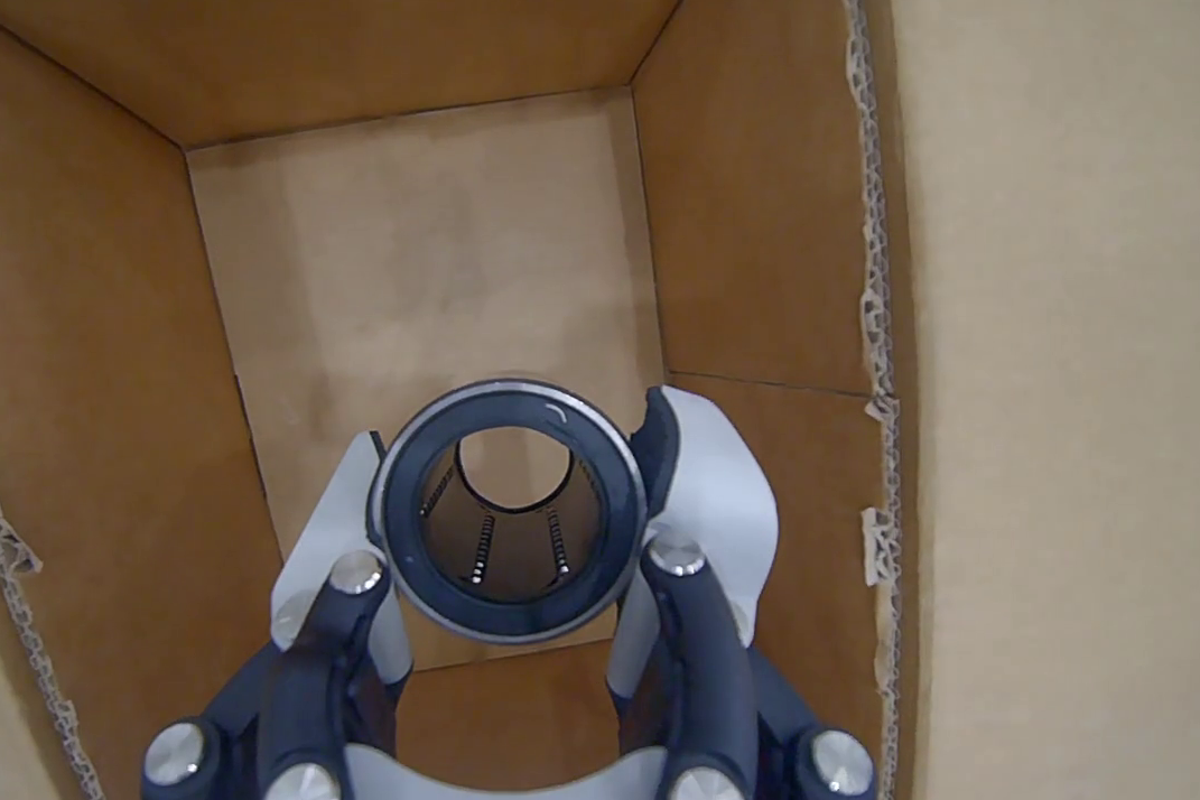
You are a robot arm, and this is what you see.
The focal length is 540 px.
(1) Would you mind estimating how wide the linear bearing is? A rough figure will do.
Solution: 2 in
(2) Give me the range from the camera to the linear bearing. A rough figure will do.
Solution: 4 in
